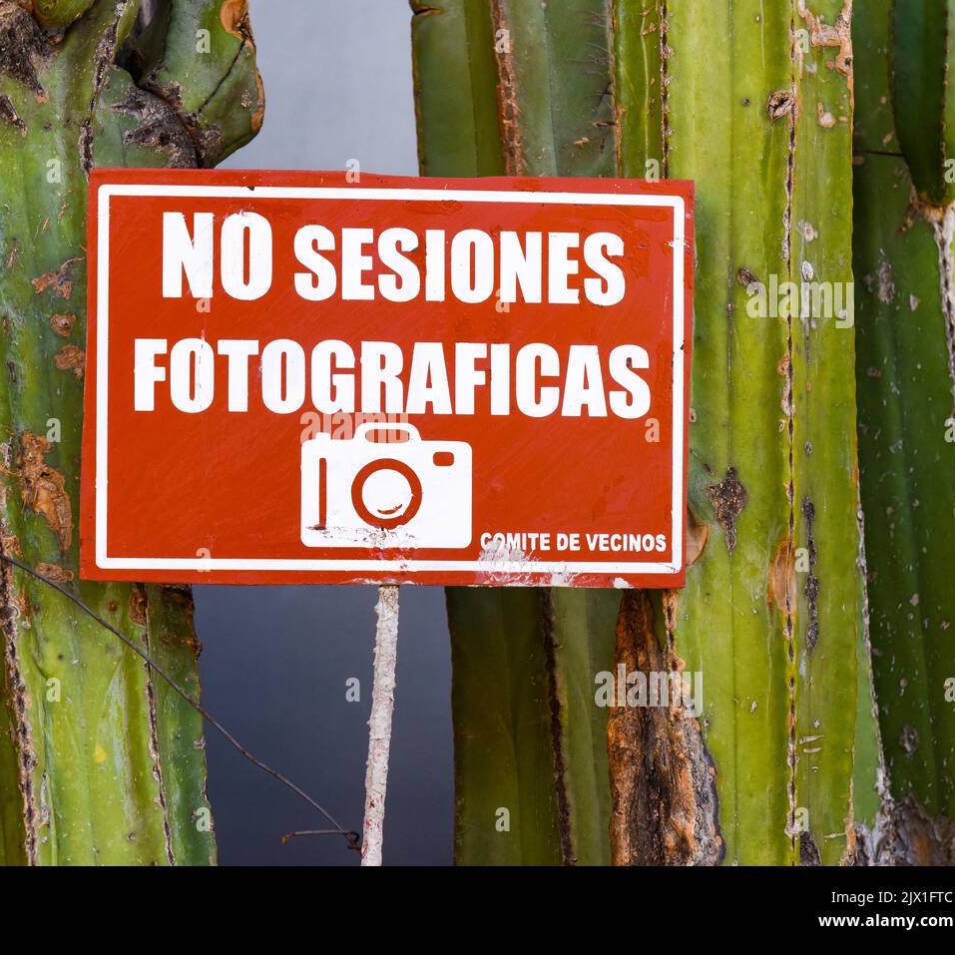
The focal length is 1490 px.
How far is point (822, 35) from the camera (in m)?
0.79
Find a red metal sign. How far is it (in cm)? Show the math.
Pixel: (387, 378)
Edge pixels: (91, 372), (683, 383)
Apparent size = √((683 - 91)² + (383 - 372)²) = 592 px
True size ≈ 29.5 cm
Depth = focal length · true size / apparent size = 1490 · 29.5 / 592 = 74.2 cm
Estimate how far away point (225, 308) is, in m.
0.74
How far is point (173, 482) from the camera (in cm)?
73.6
